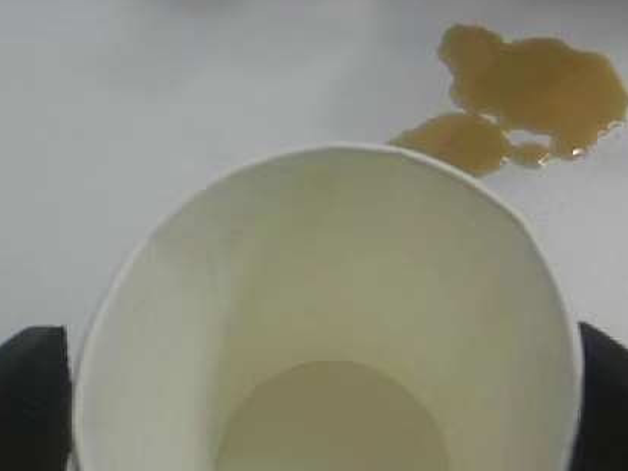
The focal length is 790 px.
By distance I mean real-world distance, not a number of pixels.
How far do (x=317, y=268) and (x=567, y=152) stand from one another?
113mm

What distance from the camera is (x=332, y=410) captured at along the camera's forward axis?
0.640 feet

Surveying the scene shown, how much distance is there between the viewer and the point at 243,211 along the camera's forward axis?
0.150 meters

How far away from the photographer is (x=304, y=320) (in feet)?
0.604

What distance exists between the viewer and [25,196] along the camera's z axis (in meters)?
0.246

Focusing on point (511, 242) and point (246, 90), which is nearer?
point (511, 242)

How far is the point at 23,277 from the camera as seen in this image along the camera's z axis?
0.757 feet

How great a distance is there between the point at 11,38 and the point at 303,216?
0.590 ft

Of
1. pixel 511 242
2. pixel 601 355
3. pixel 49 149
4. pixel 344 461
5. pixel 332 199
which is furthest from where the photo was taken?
pixel 49 149

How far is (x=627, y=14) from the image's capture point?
0.273m

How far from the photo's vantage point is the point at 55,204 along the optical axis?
244 mm

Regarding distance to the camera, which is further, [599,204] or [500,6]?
[500,6]

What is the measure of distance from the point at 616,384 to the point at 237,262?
80mm

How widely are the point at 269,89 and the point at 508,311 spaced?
0.153 meters

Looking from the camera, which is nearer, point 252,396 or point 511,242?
point 511,242

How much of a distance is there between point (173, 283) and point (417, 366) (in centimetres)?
6.5

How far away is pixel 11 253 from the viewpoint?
0.772 feet

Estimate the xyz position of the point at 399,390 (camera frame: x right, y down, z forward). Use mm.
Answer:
(21, 38, 195)

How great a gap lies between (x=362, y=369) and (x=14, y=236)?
11.5 centimetres

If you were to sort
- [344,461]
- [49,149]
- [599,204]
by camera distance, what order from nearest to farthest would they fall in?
1. [344,461]
2. [599,204]
3. [49,149]

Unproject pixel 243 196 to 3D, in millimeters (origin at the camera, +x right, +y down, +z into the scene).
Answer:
(-13, -7, 147)

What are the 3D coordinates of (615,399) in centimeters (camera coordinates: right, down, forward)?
(3.8, 2.0, 10.0)

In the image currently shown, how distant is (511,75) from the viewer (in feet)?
0.858
